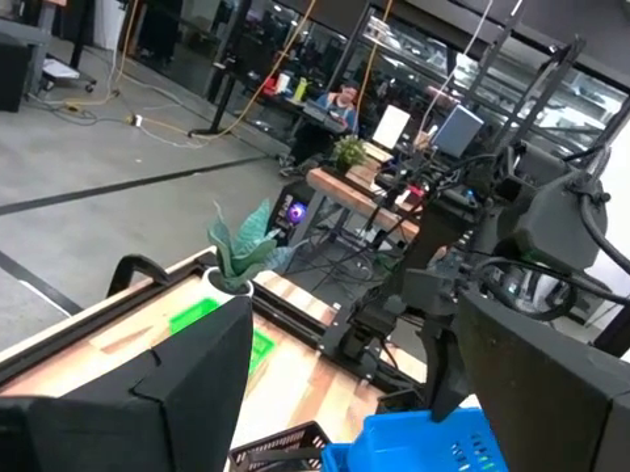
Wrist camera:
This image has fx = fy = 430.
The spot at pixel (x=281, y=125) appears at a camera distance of 4.84 m.
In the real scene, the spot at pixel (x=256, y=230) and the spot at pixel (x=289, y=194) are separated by 2.11 m, point to point.
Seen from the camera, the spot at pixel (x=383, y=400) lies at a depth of 0.76 m.
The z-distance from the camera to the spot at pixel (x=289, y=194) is 2.90 m.
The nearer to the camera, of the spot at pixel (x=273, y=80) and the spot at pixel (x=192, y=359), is the spot at pixel (x=192, y=359).
